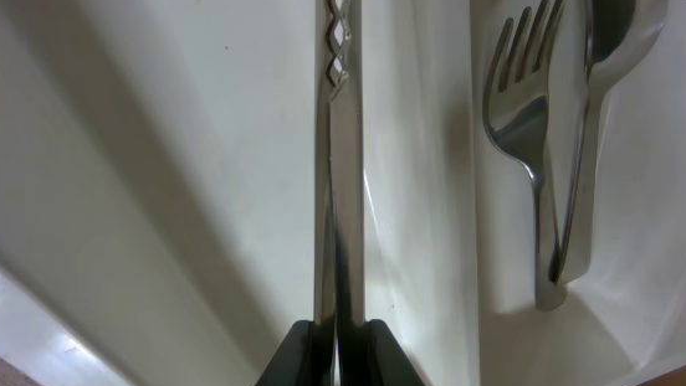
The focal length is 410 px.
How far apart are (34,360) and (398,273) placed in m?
0.133

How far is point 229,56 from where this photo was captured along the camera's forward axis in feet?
0.372

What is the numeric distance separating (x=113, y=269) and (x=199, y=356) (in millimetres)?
54

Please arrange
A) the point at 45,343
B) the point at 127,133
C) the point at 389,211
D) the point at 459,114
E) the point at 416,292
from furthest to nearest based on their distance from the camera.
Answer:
1. the point at 416,292
2. the point at 389,211
3. the point at 459,114
4. the point at 127,133
5. the point at 45,343

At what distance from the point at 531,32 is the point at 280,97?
82 mm

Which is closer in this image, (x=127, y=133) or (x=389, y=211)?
(x=127, y=133)

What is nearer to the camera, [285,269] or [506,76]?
[506,76]

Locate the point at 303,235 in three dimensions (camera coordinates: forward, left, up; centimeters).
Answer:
(15.5, 1.5, -1.6)

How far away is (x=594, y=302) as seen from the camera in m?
0.219

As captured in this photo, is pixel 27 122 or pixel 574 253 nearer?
pixel 27 122

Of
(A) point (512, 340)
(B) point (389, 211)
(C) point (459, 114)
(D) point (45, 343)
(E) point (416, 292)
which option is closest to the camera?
(D) point (45, 343)

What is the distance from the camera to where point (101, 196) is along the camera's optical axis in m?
0.121

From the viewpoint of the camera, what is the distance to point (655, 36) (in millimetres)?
138

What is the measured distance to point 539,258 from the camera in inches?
7.90

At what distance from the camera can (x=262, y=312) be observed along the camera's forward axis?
0.171 m

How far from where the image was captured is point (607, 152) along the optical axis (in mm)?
174

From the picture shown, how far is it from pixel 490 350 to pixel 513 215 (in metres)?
0.089

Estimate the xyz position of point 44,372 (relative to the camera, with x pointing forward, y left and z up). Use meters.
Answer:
(0.092, 0.069, -0.042)

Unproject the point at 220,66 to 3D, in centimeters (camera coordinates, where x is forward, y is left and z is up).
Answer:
(11.4, 3.4, 3.6)

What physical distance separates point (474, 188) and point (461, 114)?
0.037 metres

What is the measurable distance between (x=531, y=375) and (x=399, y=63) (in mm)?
189

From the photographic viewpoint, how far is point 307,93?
0.126m

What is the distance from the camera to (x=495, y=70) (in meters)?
0.131
